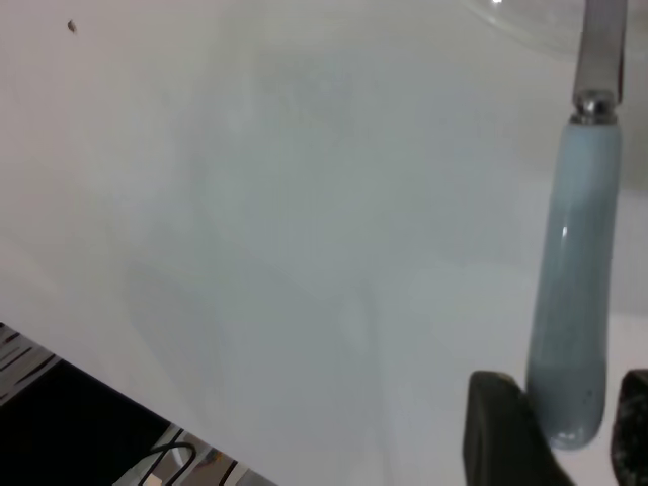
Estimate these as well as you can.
Please report the distance between the lens and the spot at (19, 183). Give it in cm.

31

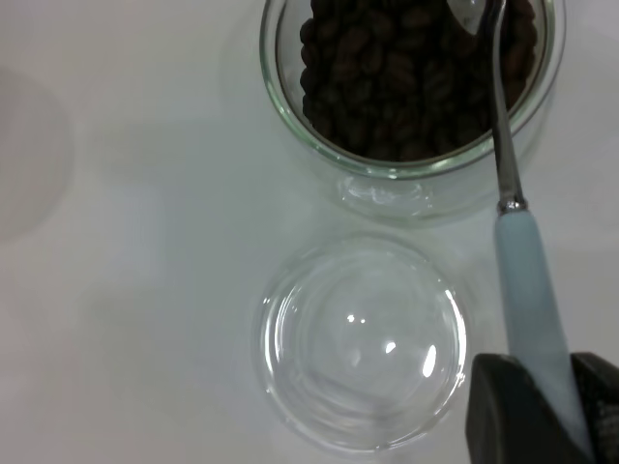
Please report the distance between the lens and the spot at (311, 310). Give it in cm.

25

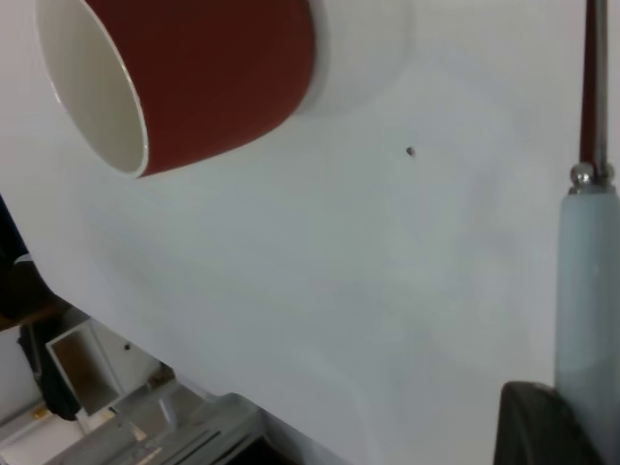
Please report the distance between the lens and the spot at (396, 260). Give it in cm.

33

